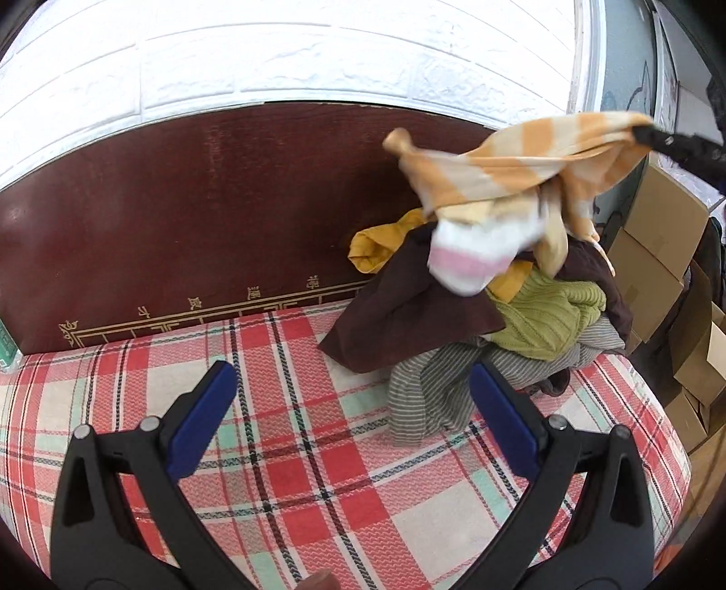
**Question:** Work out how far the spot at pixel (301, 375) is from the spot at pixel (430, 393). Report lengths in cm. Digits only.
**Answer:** 12.4

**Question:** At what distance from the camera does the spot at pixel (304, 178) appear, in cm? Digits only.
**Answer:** 26.8

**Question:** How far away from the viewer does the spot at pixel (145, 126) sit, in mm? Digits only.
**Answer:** 172

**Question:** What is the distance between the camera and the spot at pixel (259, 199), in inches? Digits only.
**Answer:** 10.4

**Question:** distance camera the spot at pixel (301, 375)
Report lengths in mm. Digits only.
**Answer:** 260

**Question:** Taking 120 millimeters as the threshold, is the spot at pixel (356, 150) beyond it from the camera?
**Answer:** yes

